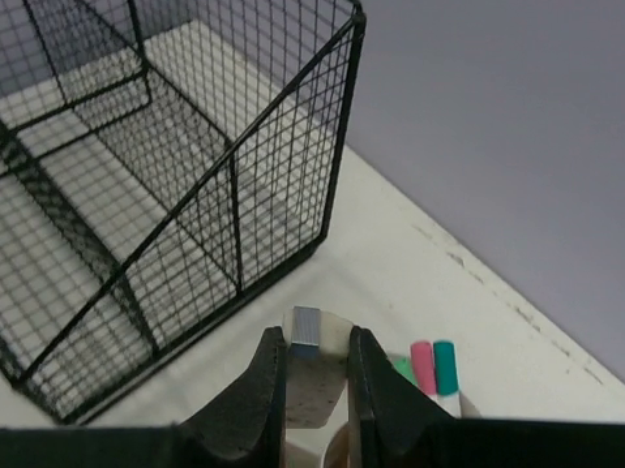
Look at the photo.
Would you say the surface at (124, 232) sits under 90 cm away from the camera? -> Yes
I need the actual distance from the surface at (265, 114) to the surface at (466, 72), not the on-screen one. -> About 18.9 cm
Check which of the surface at (379, 417) and the surface at (88, 193) is farther from the camera. -> The surface at (88, 193)
camera to the surface at (265, 114) distance pls -> About 25.1 cm
What is the distance between the camera and the surface at (466, 72)? -> About 37.2 cm
Would you say the surface at (110, 164) is behind the surface at (593, 94), depth-wise, from the camera's view? -> Yes
